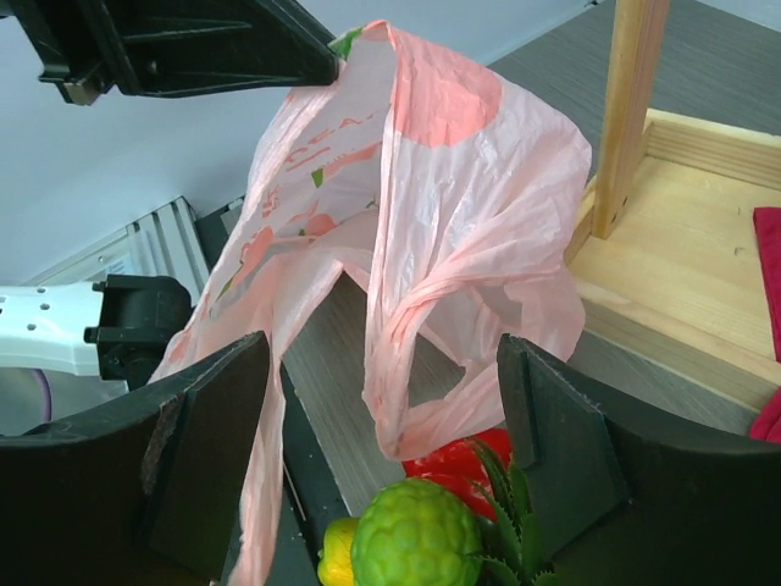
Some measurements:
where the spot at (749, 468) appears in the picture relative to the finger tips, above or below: below
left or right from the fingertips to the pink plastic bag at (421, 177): right
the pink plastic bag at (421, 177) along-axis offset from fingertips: 6.0 cm
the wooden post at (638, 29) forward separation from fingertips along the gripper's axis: 22.4 cm
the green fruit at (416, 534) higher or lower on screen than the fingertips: lower
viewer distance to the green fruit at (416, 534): 24.0 cm
